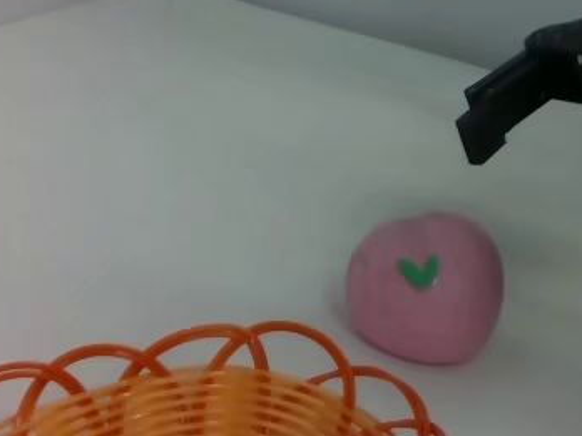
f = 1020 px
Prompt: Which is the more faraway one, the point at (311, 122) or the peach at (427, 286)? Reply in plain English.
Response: Of the point at (311, 122) and the peach at (427, 286), the one sitting further away is the point at (311, 122).

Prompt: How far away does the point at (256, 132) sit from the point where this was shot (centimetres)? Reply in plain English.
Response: The point at (256, 132) has a depth from the camera of 58.0 centimetres.

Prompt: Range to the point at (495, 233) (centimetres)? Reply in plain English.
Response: From the viewpoint of this photo, the point at (495, 233) is 50.6 centimetres away.

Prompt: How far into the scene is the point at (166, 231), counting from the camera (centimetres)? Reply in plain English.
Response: Relative to the camera, the point at (166, 231) sits at a depth of 45.5 centimetres.

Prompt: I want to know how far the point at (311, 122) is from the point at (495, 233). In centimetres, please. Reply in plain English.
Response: The segment joining the point at (311, 122) and the point at (495, 233) has a length of 15.1 centimetres.

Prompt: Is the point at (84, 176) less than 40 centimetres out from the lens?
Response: No.

